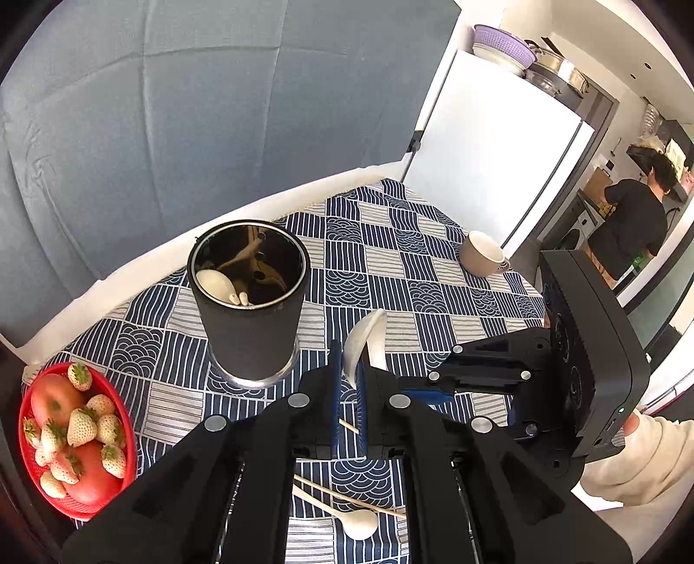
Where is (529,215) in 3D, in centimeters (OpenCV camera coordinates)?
(61.9, -22.4, 72.7)

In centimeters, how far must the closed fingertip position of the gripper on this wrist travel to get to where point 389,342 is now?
26.9

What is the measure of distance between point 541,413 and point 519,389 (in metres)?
0.023

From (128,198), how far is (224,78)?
21.4 cm

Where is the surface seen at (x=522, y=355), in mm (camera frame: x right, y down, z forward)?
(115, 48, 142)

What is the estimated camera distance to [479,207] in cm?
83.7

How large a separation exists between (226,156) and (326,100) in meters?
0.226

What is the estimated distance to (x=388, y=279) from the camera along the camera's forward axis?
468mm

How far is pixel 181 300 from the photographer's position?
33.1 cm

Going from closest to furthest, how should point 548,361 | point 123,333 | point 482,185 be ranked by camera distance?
point 548,361
point 123,333
point 482,185

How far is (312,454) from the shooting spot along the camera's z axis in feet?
0.229

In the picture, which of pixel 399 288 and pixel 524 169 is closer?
pixel 399 288

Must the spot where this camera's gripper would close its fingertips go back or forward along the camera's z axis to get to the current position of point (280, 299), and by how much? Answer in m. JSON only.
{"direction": "forward", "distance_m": 0.063}

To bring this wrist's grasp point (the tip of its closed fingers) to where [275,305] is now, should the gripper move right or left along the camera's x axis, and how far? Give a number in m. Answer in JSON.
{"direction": "left", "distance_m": 0.051}

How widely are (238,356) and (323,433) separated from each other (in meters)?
0.193

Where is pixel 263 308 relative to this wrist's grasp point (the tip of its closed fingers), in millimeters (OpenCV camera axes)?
(-59, -16, 56)

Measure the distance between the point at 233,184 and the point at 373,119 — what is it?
395 mm

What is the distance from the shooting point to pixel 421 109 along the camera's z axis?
2.383 feet

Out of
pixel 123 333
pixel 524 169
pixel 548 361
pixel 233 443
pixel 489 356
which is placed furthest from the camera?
pixel 524 169

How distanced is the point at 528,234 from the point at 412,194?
45.3 centimetres

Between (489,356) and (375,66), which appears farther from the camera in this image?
(375,66)

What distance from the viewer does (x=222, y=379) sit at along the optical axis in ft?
0.936

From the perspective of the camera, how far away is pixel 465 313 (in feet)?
1.530

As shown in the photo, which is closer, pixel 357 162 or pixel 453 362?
pixel 453 362

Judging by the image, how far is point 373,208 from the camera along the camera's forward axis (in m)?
0.598

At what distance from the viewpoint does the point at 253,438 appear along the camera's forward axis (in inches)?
2.47

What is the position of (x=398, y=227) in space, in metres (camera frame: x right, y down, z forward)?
(0.118, -0.123, 0.581)
